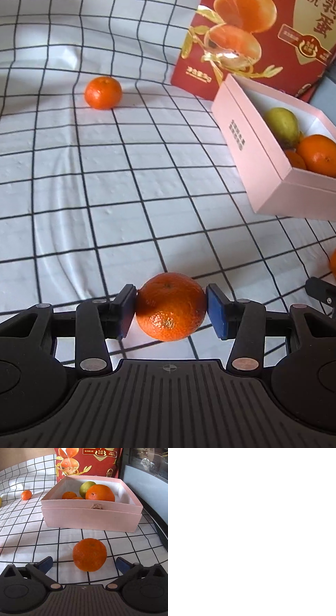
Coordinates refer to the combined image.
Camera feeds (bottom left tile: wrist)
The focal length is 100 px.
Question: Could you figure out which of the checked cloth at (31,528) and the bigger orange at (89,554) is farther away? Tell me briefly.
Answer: My answer is the checked cloth.

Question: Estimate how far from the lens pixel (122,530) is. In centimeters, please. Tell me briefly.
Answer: Around 19.7 centimeters.

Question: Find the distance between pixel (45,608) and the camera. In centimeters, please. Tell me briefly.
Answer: About 3.4 centimeters from the camera.

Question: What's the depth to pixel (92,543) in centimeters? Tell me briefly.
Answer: It's about 11.7 centimeters away.

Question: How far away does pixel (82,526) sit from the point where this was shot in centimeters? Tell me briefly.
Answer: The camera is 20.1 centimeters from pixel (82,526).

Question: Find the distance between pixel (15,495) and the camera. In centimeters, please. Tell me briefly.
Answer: I'd estimate 33.1 centimeters.

